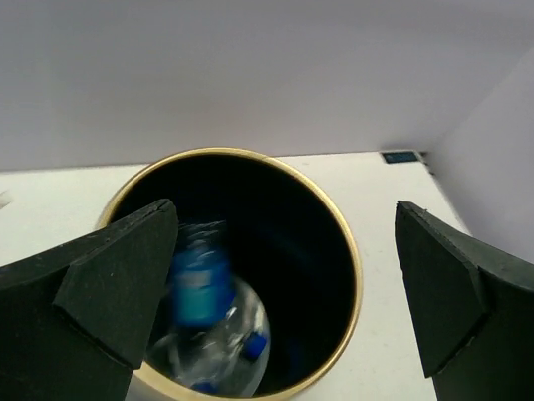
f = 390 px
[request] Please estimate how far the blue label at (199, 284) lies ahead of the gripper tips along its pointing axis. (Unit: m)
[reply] I'd say 0.087 m.
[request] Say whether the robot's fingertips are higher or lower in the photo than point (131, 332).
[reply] The robot's fingertips are higher in the photo.
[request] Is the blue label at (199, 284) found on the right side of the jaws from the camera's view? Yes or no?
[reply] No.
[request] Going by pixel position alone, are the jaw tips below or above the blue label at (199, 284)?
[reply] The jaw tips appear above the blue label at (199, 284) in the shot.
